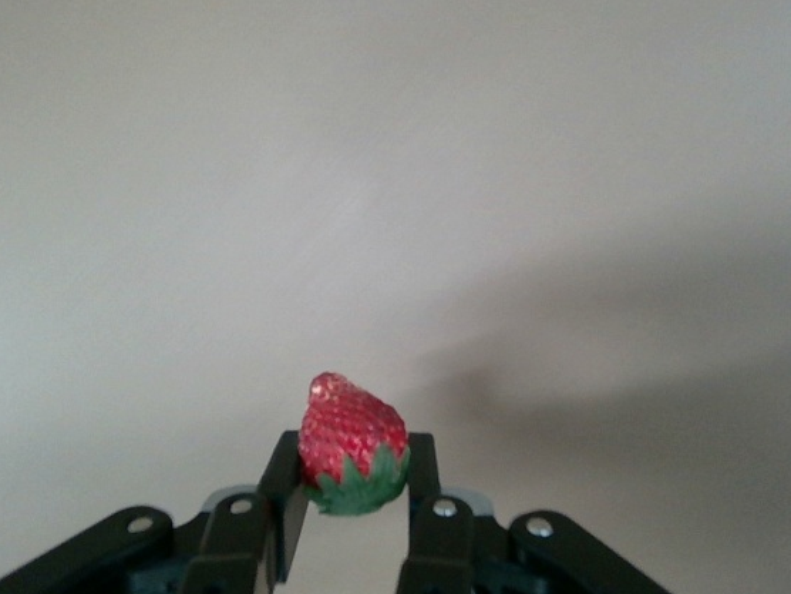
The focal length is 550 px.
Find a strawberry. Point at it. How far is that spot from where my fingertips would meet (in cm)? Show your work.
Where the fingertips would meet: pixel (360, 465), depth ≈ 16.4 cm
Strawberry: pixel (353, 439), depth ≈ 14.1 cm
Forward = object depth - fingertip depth = 14.1 - 16.4 = -2.3 cm
Right of the fingertips ≈ 0.0 cm
Down from the fingertips ≈ -1.5 cm
Total distance = sqrt(forward^2 + right^2 + down^2) = sqrt((-2.3)^2 + 0.0^2 + (-1.5)^2) = 2.7 cm
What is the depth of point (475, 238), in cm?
23.1
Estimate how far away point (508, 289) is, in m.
0.229
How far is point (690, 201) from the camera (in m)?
0.213
